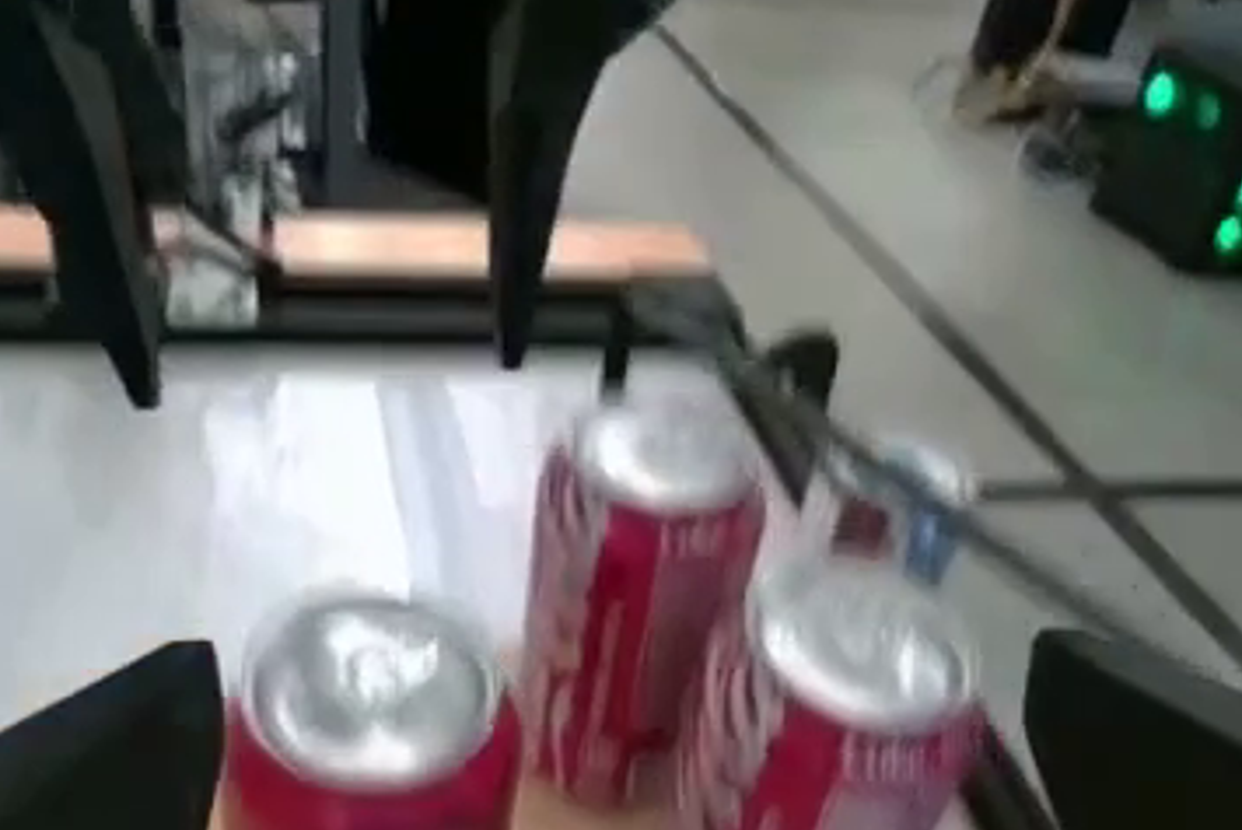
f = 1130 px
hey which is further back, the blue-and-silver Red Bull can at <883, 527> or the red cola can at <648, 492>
blue-and-silver Red Bull can
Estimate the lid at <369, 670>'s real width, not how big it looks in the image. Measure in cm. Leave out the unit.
5.2
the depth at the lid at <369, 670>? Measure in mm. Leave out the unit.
238
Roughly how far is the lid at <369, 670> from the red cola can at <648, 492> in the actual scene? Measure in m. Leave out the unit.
0.101
